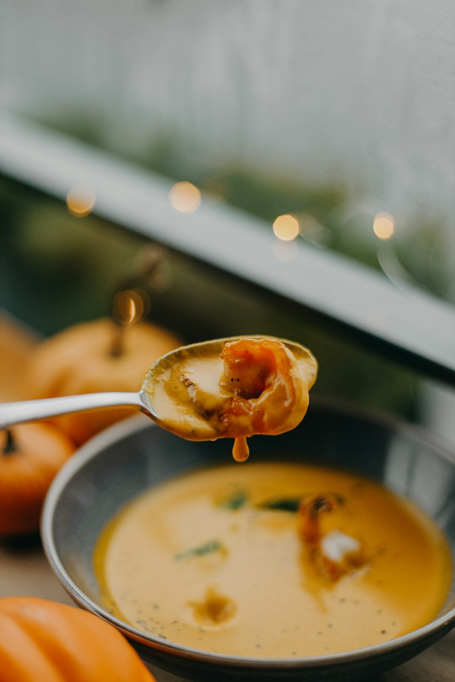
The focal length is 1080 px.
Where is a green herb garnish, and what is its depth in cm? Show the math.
Location: (290, 503)
Endpoints: (258, 506), (344, 498)
Span in the image = √((344 − 258)² + (506 − 498)²) = 86 px
True span ≈ 3.8 cm
Depth = focal length × true span ÷ span in the image = 1080 × 3.8 ÷ 86 = 47.7 cm
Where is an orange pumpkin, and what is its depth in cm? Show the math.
Location: (95, 368)
Endpoints: (31, 396), (169, 332)
Span in the image = √((169 − 31)² + (396 − 332)²) = 152 px
True span ≈ 8.0 cm
Depth = focal length × true span ÷ span in the image = 1080 × 8.0 ÷ 152 = 56.8 cm
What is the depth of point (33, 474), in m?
0.493
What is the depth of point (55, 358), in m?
0.576
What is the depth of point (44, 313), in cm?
77.0
